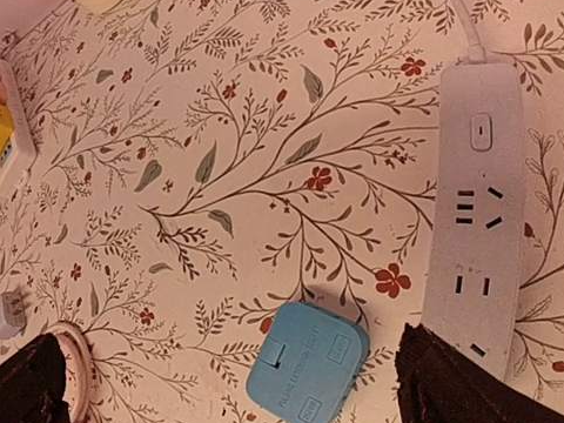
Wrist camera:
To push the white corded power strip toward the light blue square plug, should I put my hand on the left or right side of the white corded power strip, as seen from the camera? Right
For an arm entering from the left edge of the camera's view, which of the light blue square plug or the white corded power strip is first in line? The light blue square plug
